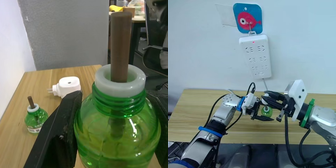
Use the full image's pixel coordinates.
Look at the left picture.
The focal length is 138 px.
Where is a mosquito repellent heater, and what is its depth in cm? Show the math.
Pixel: (66, 87)
Opposite edges: (50, 93), (79, 80)
Apparent span = sqrt((79 - 50)^2 + (93 - 80)^2) = 32 px
Physical span: about 8.4 cm
Distance from the camera = focal length * physical span / apparent span = 138 * 8.4 / 32 = 36.2 cm
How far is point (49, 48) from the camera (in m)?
0.66
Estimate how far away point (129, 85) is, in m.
0.06
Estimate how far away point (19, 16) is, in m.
0.54
